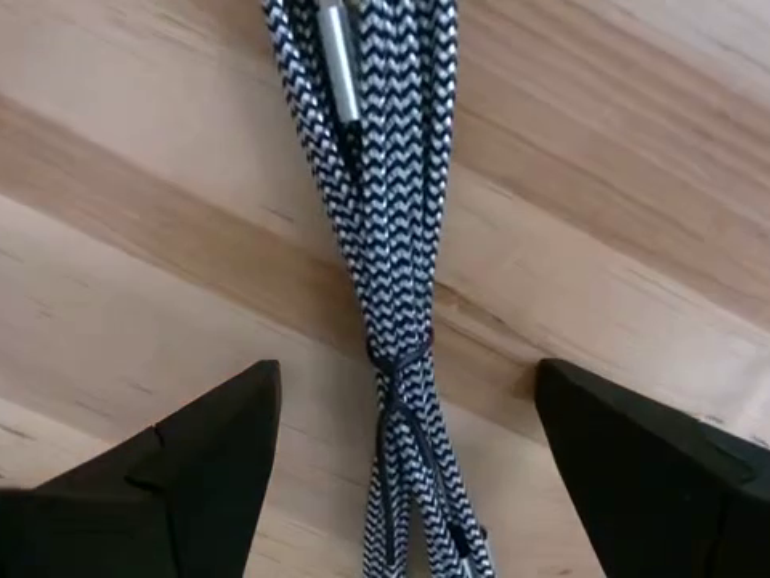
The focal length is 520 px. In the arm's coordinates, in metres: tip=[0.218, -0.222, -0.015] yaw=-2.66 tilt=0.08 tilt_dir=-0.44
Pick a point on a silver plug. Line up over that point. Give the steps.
Silver plug: pixel (340, 65)
Where the gripper would land: (416, 378)
Gap right in the image ~ -0.014 m
Gap up in the image ~ 0.059 m
Image right, in the arm's axes = (cos(yaw), sin(yaw)) = (cos(-2.66), sin(-2.66)) = (-0.886, -0.463)
Image up, in the arm's axes = (-sin(yaw), cos(yaw)) = (0.463, -0.886)
Move = gap right * image right + gap up * image up = -0.014 * (-0.886, -0.463) + 0.059 * (0.463, -0.886) = (0.040, -0.046) m
Target = tip + move = (0.218, -0.222) + (0.040, -0.046) = (0.258, -0.268) m
Length of the move = sqrt(0.040**2 + (-0.046)**2) = 0.061 m
Lined up before moving (within 0.02 m)? 0.061 >= 0.02, so no
